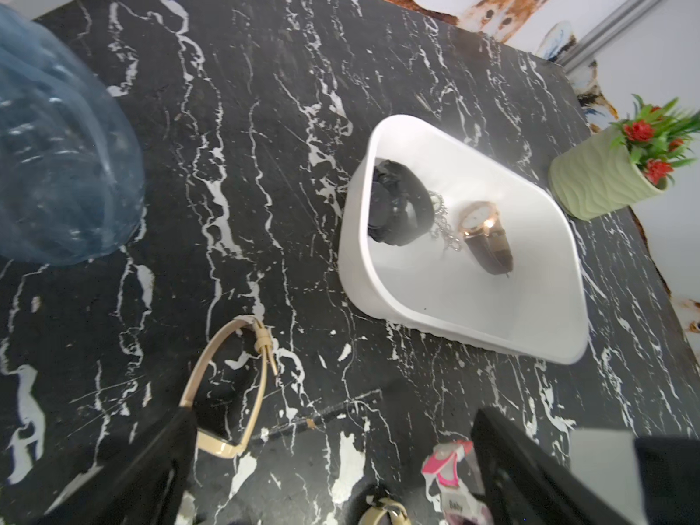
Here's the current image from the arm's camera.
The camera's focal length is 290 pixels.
What is the depth value of point (527, 25)?
534 millimetres.
What is the depth value of point (376, 169)?
242 millimetres.
What is the depth value of point (92, 50)?
206 millimetres.
What is the depth value of point (276, 501)?
186 millimetres.
What is the depth value of point (100, 507)?
59 millimetres.
What is the depth value of point (197, 366)?
171 millimetres.
